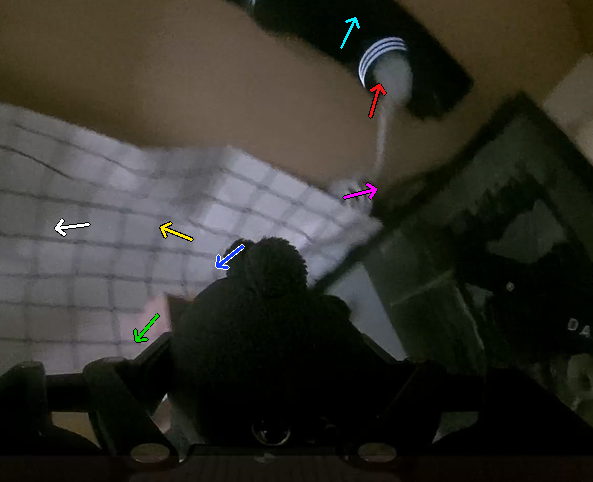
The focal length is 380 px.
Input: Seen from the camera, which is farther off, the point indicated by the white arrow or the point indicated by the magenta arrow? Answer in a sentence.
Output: The point indicated by the magenta arrow is farther.
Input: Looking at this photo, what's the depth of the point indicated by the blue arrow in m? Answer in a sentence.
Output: It's about 0.494 meters away.
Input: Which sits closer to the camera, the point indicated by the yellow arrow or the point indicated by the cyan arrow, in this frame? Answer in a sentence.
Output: The point indicated by the cyan arrow is in front.
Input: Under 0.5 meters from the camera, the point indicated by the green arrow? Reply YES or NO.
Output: YES
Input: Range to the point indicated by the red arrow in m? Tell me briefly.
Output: About 0.323 meters from the camera.
